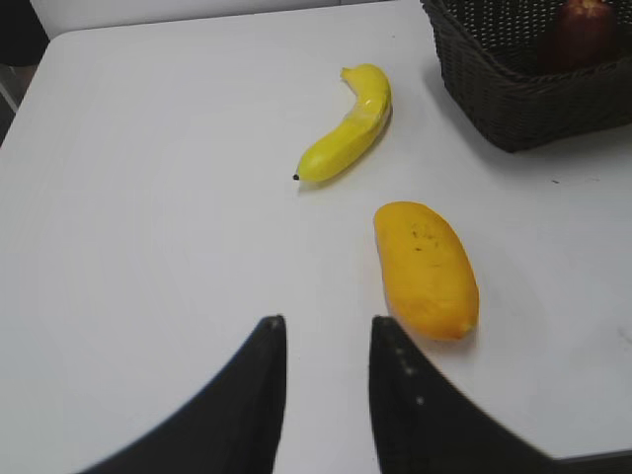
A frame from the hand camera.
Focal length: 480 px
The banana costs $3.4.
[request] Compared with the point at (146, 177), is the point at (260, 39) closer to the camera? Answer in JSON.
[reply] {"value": false}
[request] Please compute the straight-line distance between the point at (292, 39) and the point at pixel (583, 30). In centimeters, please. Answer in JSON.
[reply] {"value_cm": 31.0}
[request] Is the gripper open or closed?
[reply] Open, holding nothing
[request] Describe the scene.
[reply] A white table holds a yellow banana and a plump orange-yellow item that looks like a fruit. A dark basket with something reddish inside sits at the top right. Two dark gripper fingers reach in from the bottom edge.
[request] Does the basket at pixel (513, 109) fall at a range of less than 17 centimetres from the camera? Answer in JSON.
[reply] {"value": false}
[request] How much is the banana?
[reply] The banana costs $3.4.
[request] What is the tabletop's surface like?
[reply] The tabletop is plain white and looks smooth, with no printed pattern.
